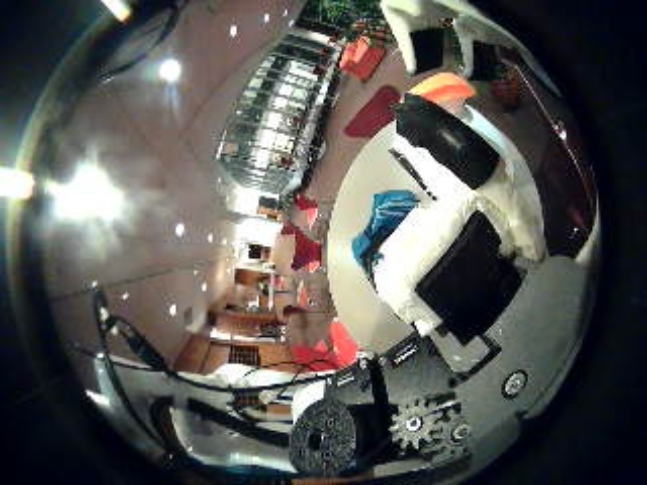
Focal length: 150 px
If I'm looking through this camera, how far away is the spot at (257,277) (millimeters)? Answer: About 5300 mm from the camera.
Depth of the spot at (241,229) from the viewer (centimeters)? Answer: Maybe 523.5 cm.
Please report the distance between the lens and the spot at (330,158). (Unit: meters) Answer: Looks like 3.212 m.
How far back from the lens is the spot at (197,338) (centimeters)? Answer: Roughly 305.0 cm from the viewpoint.
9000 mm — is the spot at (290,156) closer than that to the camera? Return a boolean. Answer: true
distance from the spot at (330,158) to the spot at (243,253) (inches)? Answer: That's roughly 183.3 in.
